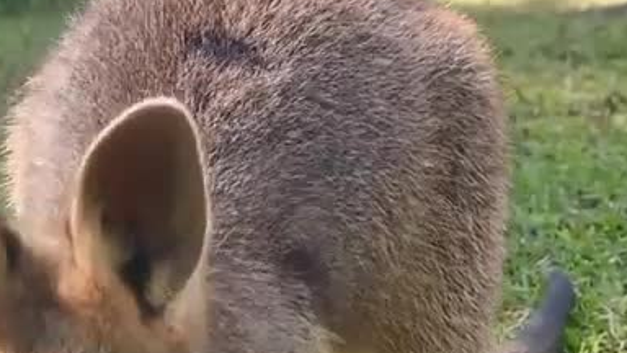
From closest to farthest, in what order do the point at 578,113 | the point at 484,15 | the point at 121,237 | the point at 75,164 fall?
the point at 121,237 → the point at 75,164 → the point at 578,113 → the point at 484,15

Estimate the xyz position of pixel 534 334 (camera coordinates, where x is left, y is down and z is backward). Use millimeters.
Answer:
(-374, 266, -3086)

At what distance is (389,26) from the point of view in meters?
2.65

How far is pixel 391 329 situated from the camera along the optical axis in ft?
8.39

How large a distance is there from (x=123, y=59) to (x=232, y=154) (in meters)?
0.22

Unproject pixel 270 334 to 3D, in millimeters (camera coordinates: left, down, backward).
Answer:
(52, 188, -2163)

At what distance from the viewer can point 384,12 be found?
8.78 feet

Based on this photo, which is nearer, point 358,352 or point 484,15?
point 358,352

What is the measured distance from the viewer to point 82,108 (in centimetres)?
236

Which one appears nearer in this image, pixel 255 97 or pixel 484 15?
pixel 255 97

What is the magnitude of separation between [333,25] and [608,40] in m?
5.38

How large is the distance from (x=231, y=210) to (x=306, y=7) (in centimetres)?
42

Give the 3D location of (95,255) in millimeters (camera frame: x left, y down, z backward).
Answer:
(209, 76, -1729)

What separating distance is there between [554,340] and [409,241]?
0.64m

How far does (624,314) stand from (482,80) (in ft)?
2.54

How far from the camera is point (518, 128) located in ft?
17.8

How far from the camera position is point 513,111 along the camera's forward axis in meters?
5.65

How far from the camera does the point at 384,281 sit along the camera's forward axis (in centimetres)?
251

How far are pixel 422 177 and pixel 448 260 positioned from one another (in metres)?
0.13

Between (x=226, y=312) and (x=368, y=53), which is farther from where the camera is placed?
(x=368, y=53)

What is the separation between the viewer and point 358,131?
249cm

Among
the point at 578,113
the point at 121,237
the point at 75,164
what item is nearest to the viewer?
the point at 121,237

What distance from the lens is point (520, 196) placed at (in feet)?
14.2
